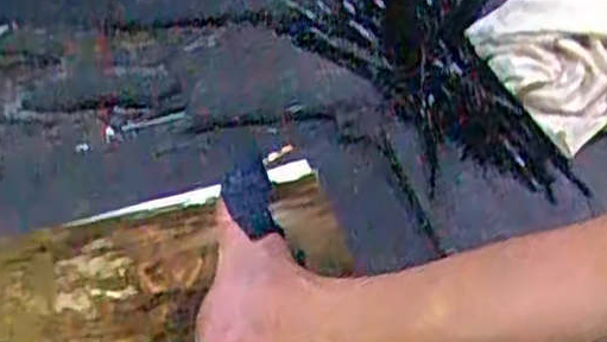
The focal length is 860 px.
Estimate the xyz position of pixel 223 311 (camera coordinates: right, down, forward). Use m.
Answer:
(-0.068, 0.121, 0.742)

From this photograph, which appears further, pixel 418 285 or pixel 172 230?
pixel 172 230

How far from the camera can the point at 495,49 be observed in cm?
110.0

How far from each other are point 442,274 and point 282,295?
0.464ft

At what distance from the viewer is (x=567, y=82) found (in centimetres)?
104.5

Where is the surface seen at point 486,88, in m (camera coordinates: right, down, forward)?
(0.229, -0.104, 1.076)

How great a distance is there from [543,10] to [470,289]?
0.581 meters

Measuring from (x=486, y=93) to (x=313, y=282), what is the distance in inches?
18.18

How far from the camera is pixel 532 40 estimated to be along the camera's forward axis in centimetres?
107.6

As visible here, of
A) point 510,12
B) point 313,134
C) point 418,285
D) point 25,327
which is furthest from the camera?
point 510,12

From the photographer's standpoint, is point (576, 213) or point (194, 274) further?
point (576, 213)

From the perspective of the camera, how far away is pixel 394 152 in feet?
3.548

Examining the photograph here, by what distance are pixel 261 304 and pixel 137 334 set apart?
0.651ft

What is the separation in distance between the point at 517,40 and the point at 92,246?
1.915 feet

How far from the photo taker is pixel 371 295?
0.692 meters

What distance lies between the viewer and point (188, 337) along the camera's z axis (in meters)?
0.776

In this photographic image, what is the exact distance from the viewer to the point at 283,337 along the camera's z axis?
71.3 cm

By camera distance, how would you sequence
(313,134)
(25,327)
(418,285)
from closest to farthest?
(418,285), (25,327), (313,134)

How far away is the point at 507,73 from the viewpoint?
1.061 metres

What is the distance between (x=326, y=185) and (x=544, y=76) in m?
0.303

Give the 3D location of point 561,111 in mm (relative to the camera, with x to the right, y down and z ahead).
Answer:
(310, -72, 1031)

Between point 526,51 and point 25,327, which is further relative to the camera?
point 526,51

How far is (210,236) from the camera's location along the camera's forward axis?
2.925 feet
